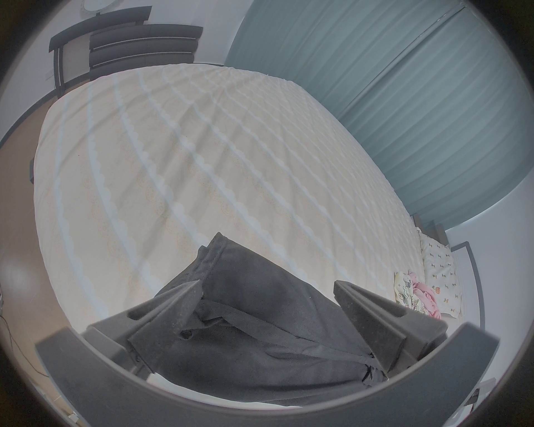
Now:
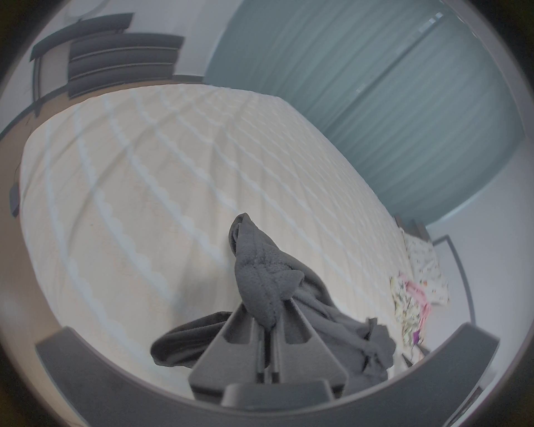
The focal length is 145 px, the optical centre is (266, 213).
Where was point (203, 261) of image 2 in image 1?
[145, 184]
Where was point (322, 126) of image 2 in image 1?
[338, 114]
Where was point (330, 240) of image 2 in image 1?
[309, 204]
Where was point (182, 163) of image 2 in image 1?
[159, 117]
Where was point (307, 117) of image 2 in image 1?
[323, 104]
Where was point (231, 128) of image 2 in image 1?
[219, 96]
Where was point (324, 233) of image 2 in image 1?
[303, 196]
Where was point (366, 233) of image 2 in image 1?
[368, 216]
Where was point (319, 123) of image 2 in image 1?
[335, 110]
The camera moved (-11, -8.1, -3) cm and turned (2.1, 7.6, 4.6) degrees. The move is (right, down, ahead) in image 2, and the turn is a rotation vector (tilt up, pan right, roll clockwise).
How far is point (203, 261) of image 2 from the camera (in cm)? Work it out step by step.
In image 1: (145, 184)
Lens distortion: too large to triangulate
Depth by eye ≈ 17.1 cm
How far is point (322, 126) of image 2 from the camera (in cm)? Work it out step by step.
In image 1: (338, 114)
Lens distortion: too large to triangulate
Depth by eye ≈ 126.3 cm
